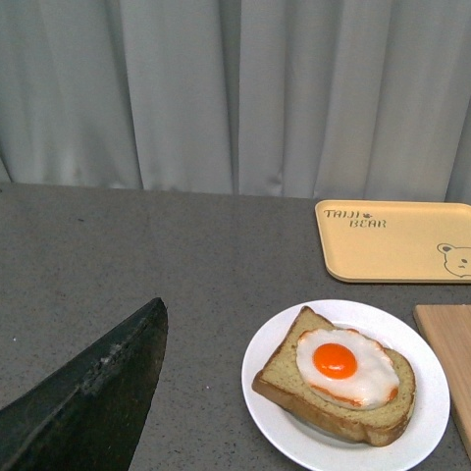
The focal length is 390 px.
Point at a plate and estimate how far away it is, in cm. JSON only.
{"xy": [317, 450], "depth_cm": 32.3}
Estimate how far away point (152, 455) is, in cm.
33.4
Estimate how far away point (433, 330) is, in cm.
46.5
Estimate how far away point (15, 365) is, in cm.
40.4
